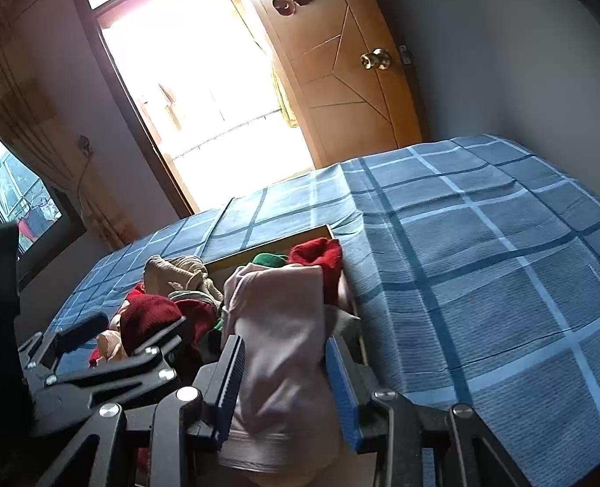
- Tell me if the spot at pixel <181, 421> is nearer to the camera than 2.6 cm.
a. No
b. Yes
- a
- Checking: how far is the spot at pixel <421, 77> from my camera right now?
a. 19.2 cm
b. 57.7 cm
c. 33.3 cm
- b
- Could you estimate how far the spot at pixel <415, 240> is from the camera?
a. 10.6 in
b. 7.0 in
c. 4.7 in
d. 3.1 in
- a
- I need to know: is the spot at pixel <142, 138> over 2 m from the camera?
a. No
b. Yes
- a
